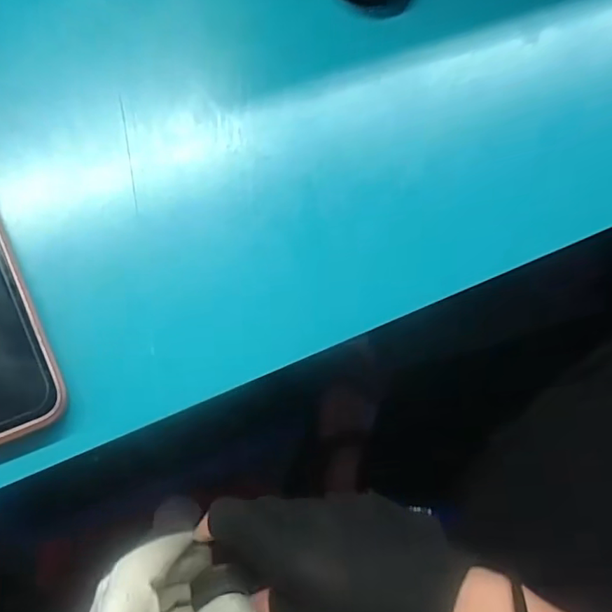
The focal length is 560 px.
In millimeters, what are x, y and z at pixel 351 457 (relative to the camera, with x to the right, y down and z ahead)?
(45, 160, 572)

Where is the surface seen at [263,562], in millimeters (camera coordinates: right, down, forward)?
(-20, 119, 243)

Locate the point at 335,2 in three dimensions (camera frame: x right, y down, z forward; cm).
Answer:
(0.9, -12.5, 26.8)

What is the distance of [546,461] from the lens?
382mm

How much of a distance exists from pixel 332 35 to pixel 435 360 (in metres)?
0.376

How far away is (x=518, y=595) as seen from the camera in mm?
234

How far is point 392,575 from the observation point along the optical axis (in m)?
0.234

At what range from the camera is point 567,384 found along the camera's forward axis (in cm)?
37.5

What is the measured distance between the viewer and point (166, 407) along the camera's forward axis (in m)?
0.200

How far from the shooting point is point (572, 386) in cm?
37.4

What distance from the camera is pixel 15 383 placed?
171mm

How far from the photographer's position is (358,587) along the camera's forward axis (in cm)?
23.2

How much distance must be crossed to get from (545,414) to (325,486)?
272 mm

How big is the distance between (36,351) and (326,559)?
15.3 centimetres

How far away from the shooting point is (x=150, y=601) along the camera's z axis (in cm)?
24.0
